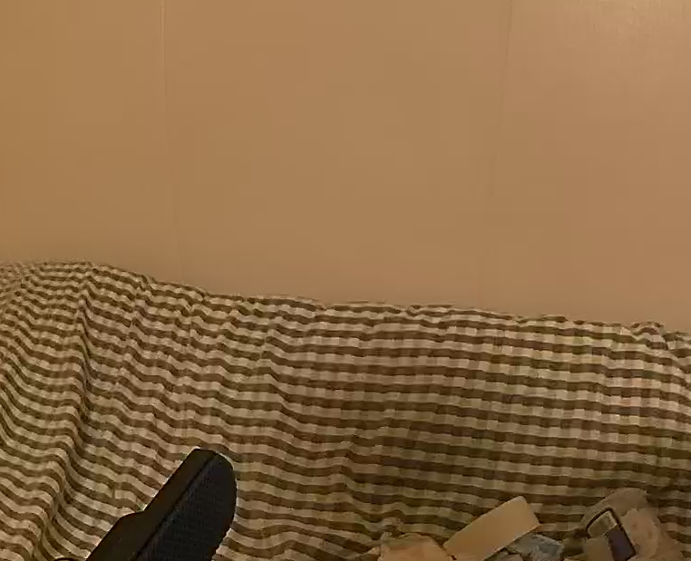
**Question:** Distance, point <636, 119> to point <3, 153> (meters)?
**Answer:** 0.704 m

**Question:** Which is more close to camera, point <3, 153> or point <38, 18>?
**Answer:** point <38, 18>

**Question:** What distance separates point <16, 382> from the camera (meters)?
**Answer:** 0.511 m

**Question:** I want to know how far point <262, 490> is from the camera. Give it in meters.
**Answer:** 0.461 m

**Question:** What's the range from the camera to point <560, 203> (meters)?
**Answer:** 0.519 m

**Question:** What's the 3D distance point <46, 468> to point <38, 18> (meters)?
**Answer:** 0.451 m

